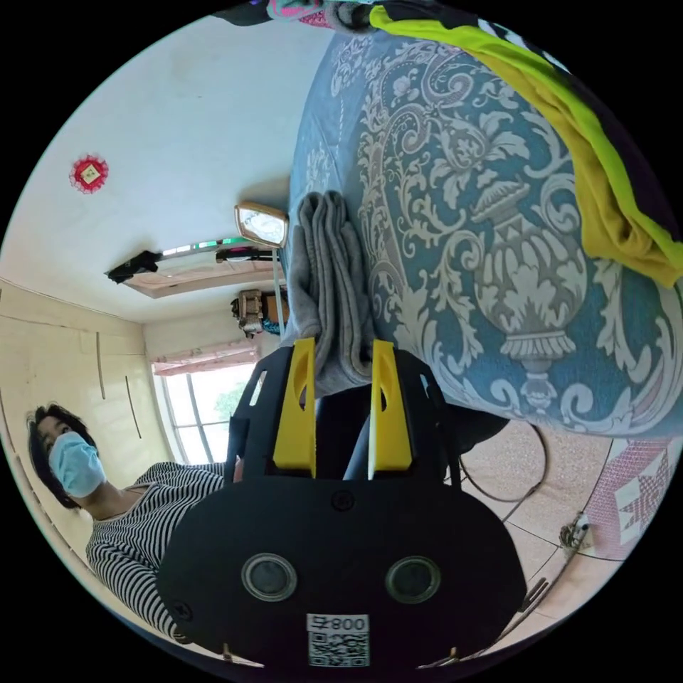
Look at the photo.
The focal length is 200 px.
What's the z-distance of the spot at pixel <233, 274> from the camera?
Roughly 2.509m
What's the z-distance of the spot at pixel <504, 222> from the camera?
Roughly 0.094m
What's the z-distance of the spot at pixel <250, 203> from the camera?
Roughly 1.064m
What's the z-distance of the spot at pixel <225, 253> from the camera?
Roughly 1.578m
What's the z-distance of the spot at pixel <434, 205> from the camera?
Roughly 0.152m
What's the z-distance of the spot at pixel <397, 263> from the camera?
Roughly 0.227m
